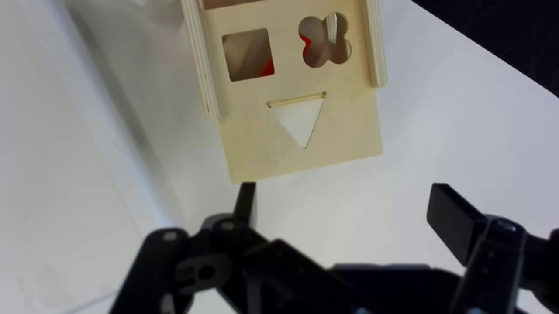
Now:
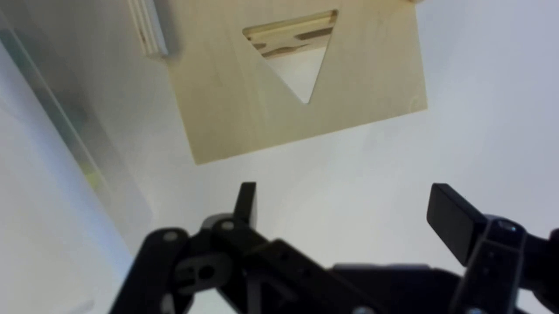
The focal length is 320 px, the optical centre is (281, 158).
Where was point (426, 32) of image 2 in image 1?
[399, 87]
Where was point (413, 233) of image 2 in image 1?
[386, 240]
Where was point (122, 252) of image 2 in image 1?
hidden
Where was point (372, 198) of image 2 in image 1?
[354, 211]
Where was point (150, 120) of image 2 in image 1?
[188, 144]
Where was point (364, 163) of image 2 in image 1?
[349, 183]
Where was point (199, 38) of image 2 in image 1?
[239, 106]
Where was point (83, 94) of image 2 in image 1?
[141, 124]
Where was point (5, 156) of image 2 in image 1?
[112, 174]
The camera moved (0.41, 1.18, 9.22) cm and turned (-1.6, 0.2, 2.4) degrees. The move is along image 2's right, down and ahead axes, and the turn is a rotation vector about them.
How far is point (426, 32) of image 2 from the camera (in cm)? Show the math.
Match in image 1: (399, 87)
Lens distortion: small
With the camera's turn undone = (399, 87) rotated by (1.6, -0.2, -2.4) degrees = (395, 73)
Parallax in y = 73 - 32 = 41 px
Pixels from centre = 73 - 158 = -85 px
Depth = (focal length · move down - pixels from centre · move ahead) / parallax = (320 · 1.18 - (-85) · 9.22) / 41 = (377.6 - (-783.7)) / 41 = 1161.3 / 41 = 28.3 cm
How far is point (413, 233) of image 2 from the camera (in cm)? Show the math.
Match in image 1: (386, 240)
Lens distortion: small
With the camera's turn undone = (386, 240) rotated by (1.6, -0.2, -2.4) degrees = (387, 226)
Parallax in x = 387 - 413 = -26 px
Pixels from centre = 387 - 281 = 106 px
Depth = (focal length · move right - pixels from centre · move ahead) / parallax = (320 · 0.41 - 106 · 9.22) / (-26) = (131.2 - 977.32) / (-26) = -846.12 / (-26) = 32.5 cm
